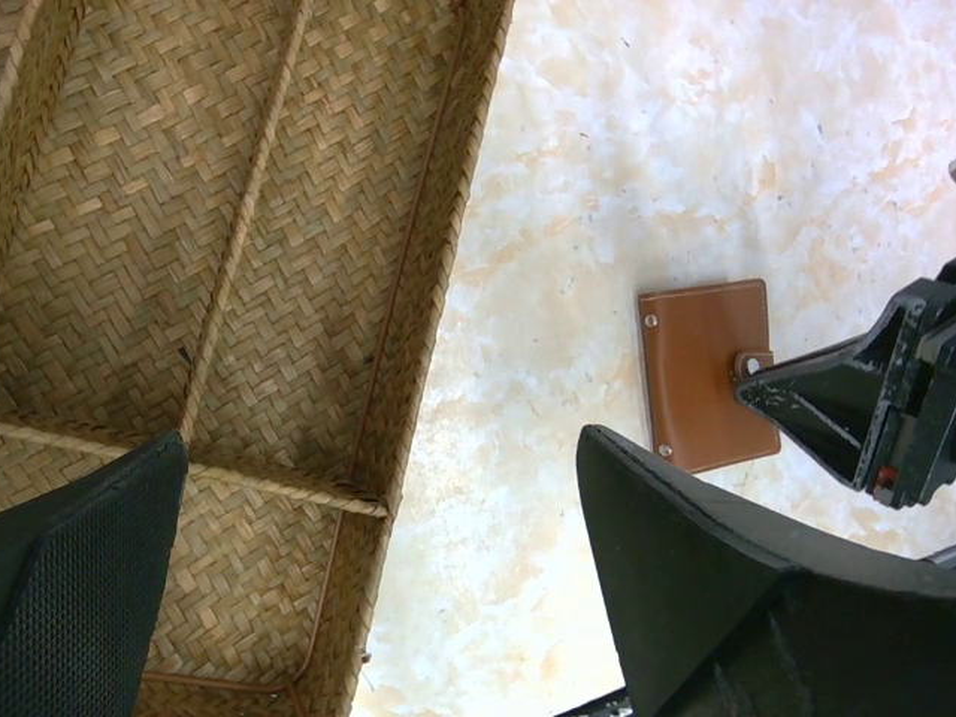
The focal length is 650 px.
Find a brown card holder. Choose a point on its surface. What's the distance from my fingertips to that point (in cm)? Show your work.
Where the fingertips would meet: pixel (385, 442), depth ≈ 14.9 cm
Brown card holder: pixel (702, 324), depth ≈ 36.1 cm
Ahead = object depth - fingertip depth = 36.1 - 14.9 = 21.2 cm
Right of the fingertips ≈ 17.8 cm
Down from the fingertips ≈ -3.8 cm
Straight-line distance = √(ahead² + right² + down²) = √(21.2² + 17.8² + (-3.8)²) = 27.9 cm
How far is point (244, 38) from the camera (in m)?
0.29
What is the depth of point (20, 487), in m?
0.26
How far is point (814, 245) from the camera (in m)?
0.41
